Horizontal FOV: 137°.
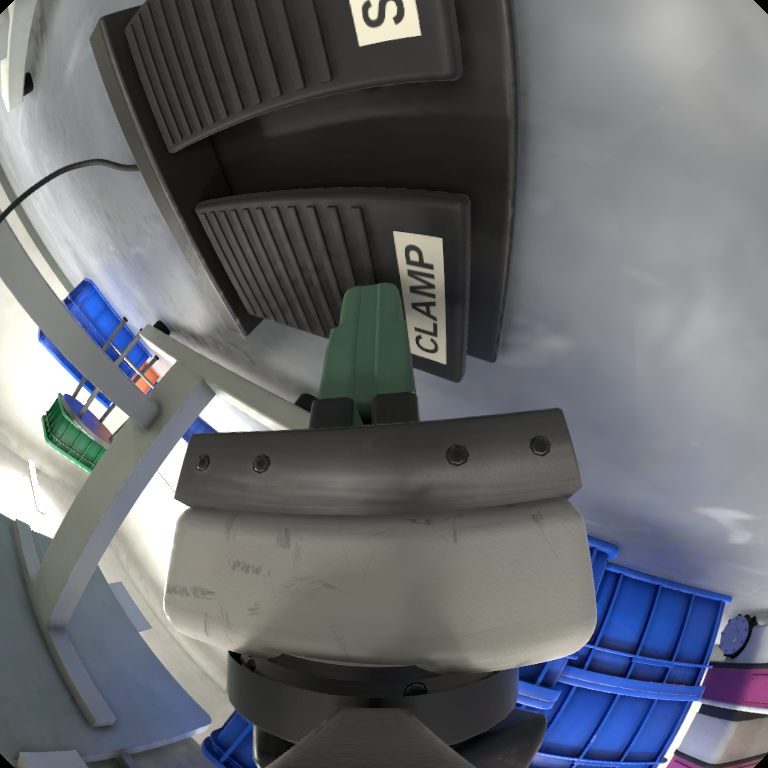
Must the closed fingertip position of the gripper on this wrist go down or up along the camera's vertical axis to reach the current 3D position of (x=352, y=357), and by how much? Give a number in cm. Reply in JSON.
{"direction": "down", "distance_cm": 1.8}

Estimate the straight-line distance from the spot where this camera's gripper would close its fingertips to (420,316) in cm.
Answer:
2.3

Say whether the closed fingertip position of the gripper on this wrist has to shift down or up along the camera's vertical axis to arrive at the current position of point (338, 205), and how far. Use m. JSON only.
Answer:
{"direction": "up", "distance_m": 0.046}

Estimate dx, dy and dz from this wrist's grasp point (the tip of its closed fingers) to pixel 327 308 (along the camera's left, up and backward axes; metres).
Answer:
(0.029, 0.016, -0.043)

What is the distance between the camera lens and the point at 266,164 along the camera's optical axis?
155 millimetres

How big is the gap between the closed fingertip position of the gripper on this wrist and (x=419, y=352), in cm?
4.1

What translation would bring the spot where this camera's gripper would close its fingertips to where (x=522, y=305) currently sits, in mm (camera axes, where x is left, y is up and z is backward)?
(-79, 18, -35)

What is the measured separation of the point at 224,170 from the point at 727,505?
50.1cm

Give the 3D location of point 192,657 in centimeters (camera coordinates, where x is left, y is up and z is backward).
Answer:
(235.2, -336.0, -241.0)

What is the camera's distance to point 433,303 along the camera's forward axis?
13.1cm

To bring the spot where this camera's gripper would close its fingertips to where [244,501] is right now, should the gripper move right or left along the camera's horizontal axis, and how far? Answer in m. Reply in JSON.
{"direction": "left", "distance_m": 0.029}

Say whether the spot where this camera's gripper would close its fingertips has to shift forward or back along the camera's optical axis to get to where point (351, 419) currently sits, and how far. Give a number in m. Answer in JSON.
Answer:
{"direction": "back", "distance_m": 0.050}

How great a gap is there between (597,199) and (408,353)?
0.351ft

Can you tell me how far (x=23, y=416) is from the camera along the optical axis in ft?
8.692

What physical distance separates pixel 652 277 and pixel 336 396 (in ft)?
0.483

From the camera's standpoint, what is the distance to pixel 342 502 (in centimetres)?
6.0

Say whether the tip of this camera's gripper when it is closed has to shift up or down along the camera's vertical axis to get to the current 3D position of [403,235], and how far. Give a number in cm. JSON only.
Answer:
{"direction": "up", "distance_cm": 3.0}

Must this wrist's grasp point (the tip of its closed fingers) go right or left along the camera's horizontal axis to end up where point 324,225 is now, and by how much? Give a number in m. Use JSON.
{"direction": "left", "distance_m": 0.024}

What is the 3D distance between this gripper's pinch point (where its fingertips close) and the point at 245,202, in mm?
98

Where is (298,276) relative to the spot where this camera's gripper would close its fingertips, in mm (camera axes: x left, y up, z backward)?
(44, 32, -33)
